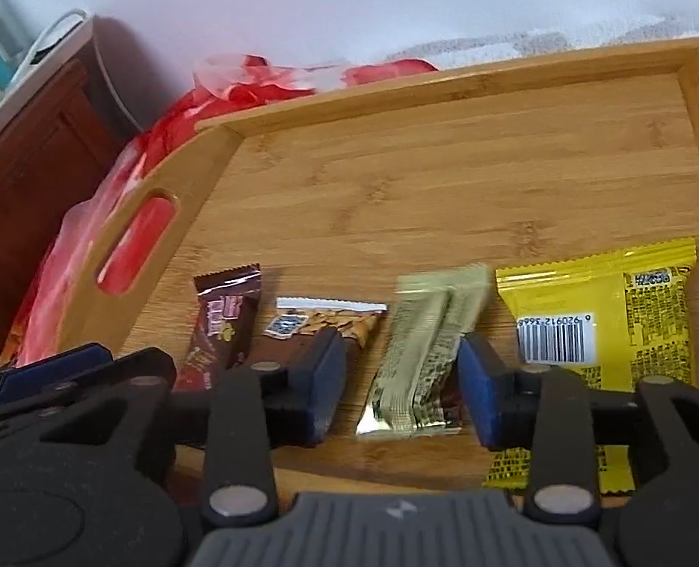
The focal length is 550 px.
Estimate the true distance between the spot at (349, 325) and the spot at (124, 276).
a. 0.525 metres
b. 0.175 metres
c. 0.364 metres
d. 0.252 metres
b.
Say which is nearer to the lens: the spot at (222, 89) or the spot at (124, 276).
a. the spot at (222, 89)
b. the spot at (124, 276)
b.
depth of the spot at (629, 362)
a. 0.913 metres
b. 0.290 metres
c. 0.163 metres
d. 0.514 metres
c.
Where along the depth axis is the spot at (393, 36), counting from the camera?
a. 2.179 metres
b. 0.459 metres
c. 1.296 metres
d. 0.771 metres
b.
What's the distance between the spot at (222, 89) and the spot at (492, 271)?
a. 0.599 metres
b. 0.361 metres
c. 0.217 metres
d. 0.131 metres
b.
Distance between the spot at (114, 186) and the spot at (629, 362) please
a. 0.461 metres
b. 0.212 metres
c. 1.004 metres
a.
